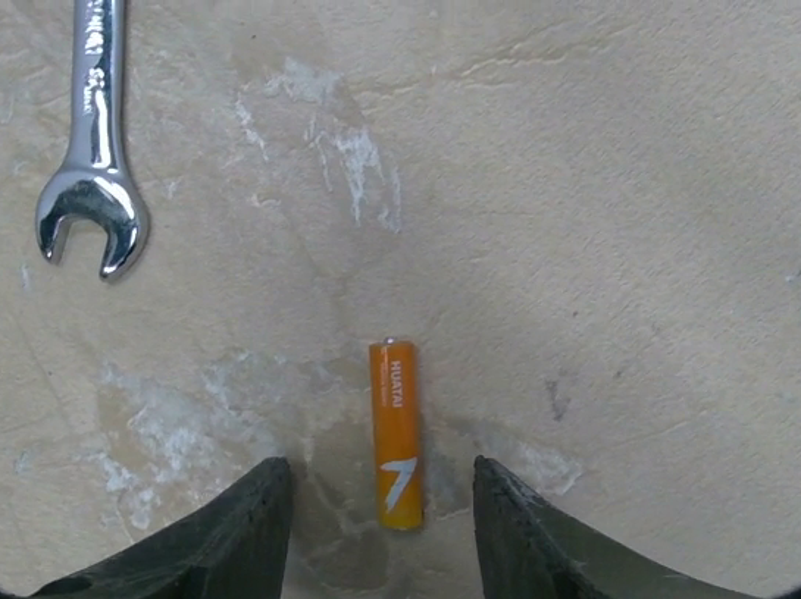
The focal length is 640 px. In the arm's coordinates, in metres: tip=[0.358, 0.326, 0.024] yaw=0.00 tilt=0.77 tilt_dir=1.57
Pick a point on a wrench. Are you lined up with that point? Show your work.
Wrench: at (91, 190)
Going straight down, the gripper lands at: (382, 473)
Offset right in the picture ≈ -0.066 m
Offset up in the picture ≈ 0.066 m
Picture right, in the arm's axes = (cos(yaw), sin(yaw)) = (cos(0.00), sin(0.00)) = (1.000, 0.000)
Picture up, in the arm's axes = (-sin(yaw), cos(yaw)) = (0.000, 1.000)
Move = offset right × picture right + offset up × picture up = -0.066 × (1.000, 0.000) + 0.066 × (0.000, 1.000) = (-0.066, 0.066) m
Goal = tip + move = (0.358, 0.326) + (-0.066, 0.066) = (0.292, 0.392) m
Distance to move = √((-0.066)² + 0.066²) = 0.093 m
Lined up (within 0.02 m)? 0.093 ≥ 0.02, so no
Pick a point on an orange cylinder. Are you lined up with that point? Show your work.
Orange cylinder: at (394, 356)
Going straight down, the gripper lands at: (382, 473)
Offset right in the picture ≈ 0.002 m
Offset up in the picture ≈ 0.028 m
Picture right, in the arm's axes = (cos(yaw), sin(yaw)) = (cos(0.00), sin(0.00)) = (1.000, 0.000)
Picture up, in the arm's axes = (-sin(yaw), cos(yaw)) = (0.000, 1.000)
Move = offset right × picture right + offset up × picture up = 0.002 × (1.000, 0.000) + 0.028 × (0.000, 1.000) = (0.002, 0.028) m
Goal = tip + move = (0.358, 0.326) + (0.002, 0.028) = (0.360, 0.354) m
Distance to move = √(0.002² + 0.028²) = 0.028 m
Lined up (within 0.02 m)? 0.028 ≥ 0.02, so no
